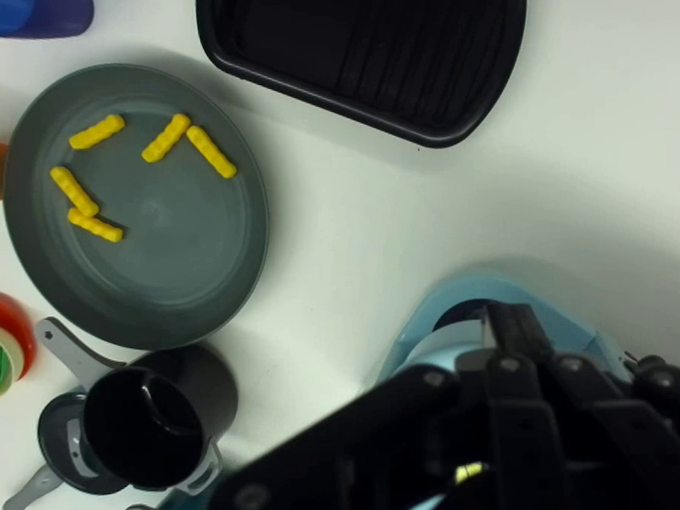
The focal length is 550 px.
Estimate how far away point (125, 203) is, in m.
0.51
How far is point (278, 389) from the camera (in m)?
0.54
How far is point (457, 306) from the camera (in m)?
0.47
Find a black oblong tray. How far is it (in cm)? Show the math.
Position in the image: (401, 62)
Edge pixels: (231, 73), (510, 73)
Apparent size = 510 - 231 = 279 px
Actual size ≈ 22.6 cm
Depth = focal length * actual size / apparent size = 550 * 22.6 / 279 = 44.6 cm
